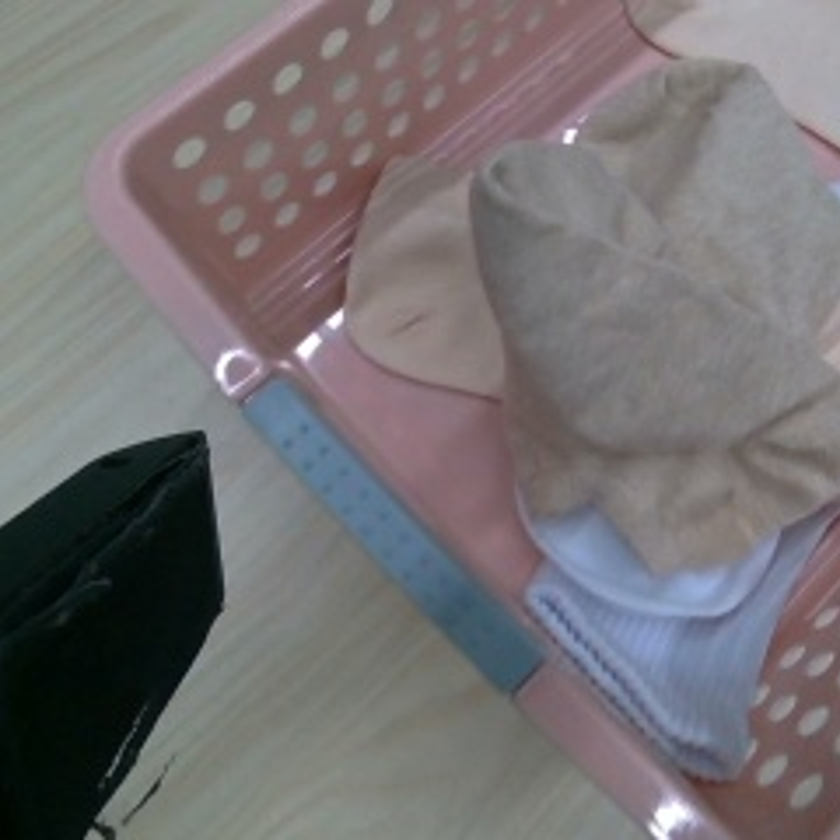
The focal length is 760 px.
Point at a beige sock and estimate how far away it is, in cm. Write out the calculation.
Pixel: (418, 313)
Endpoints: (425, 162), (425, 379)
Apparent size = 379 − 162 = 217 px
True size ≈ 7.0 cm
Depth = focal length × true size ÷ apparent size = 760 × 7.0 ÷ 217 = 24.5 cm
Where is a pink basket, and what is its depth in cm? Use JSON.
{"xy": [236, 169], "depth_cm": 19.6}
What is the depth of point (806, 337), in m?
0.215
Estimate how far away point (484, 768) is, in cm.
22.2
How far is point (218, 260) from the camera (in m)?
0.217
